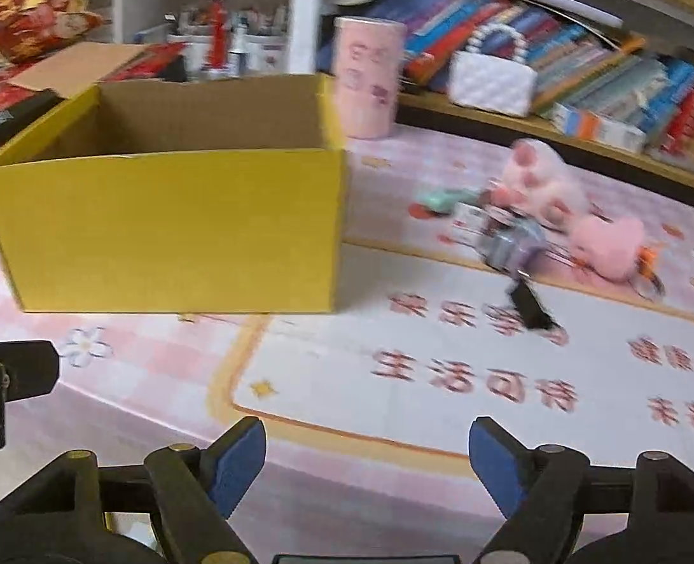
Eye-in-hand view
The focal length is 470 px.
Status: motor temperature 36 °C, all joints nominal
**Question:** Which one is more distant from the lens: pixel [690, 56] or the white mat at [509, 393]?
**Answer:** pixel [690, 56]

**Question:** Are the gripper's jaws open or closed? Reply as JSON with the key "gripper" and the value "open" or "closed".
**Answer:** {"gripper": "open"}

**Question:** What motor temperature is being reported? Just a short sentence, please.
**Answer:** The motor temperature is reported as 36 °C.

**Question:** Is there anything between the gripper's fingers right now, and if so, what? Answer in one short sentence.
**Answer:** The gripper isn't holding anything.

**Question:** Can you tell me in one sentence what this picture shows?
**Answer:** A gripper is over a desk with a pink and white patterned cover, where a yellow open box, some pink plush trinkets and a pink cylinder sit in front of a row of books.

